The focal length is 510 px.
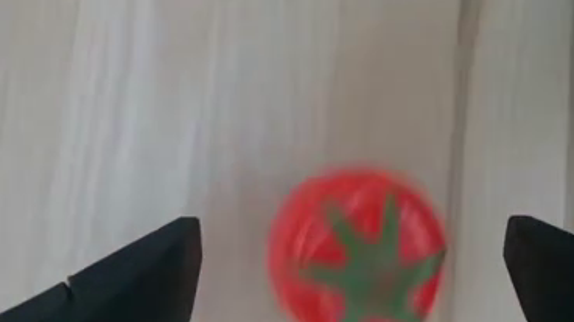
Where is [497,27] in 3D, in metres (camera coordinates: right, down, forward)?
(0.082, -0.052, 0.191)

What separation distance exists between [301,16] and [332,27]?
12mm

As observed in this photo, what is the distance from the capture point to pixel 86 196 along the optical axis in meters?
0.174

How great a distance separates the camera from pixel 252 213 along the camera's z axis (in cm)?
17.8

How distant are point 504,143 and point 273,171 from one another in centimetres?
8.8

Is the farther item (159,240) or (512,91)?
(512,91)

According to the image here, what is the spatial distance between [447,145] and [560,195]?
0.049 meters

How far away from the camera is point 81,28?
179mm

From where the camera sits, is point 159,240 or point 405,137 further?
point 405,137

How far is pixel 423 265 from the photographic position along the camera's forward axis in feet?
0.446

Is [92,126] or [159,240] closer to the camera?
[159,240]

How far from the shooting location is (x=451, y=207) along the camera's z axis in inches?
7.21

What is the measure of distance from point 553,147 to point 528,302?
0.369ft

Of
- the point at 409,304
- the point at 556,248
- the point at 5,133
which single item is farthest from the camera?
the point at 5,133

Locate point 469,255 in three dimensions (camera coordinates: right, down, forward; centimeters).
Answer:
(6.7, 3.5, 18.2)

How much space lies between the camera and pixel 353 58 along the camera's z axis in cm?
18.6

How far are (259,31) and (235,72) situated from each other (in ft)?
0.057

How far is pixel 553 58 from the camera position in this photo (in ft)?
0.628

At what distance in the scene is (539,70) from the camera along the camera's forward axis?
0.191 m

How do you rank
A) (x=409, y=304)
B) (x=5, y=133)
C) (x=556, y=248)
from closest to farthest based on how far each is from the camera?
(x=556, y=248)
(x=409, y=304)
(x=5, y=133)

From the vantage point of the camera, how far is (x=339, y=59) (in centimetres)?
18.5

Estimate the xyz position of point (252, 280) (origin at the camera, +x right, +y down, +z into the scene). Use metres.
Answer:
(-0.012, 0.041, 0.176)

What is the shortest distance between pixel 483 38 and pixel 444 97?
0.029 metres
